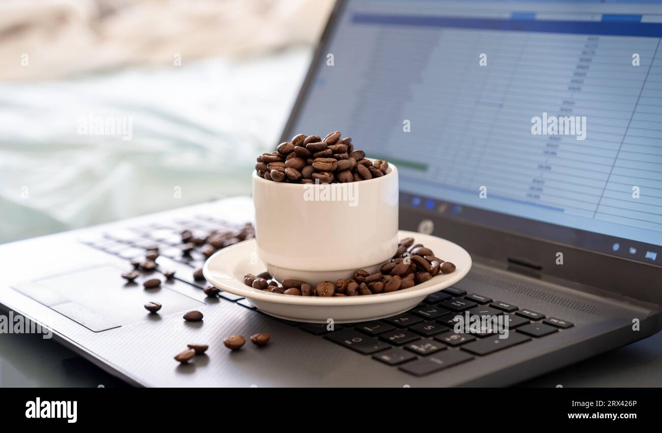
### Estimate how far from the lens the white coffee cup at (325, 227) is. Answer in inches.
18.9 in, roughly.

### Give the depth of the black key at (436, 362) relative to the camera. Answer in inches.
I'd say 17.1 in.

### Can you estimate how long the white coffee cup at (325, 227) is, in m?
About 0.065 m.

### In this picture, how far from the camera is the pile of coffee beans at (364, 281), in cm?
Roughly 48.4 cm from the viewpoint.

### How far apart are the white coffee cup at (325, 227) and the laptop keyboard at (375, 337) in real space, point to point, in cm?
About 5.6 cm.

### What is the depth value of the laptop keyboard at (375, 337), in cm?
It's roughly 46.2 cm from the lens.

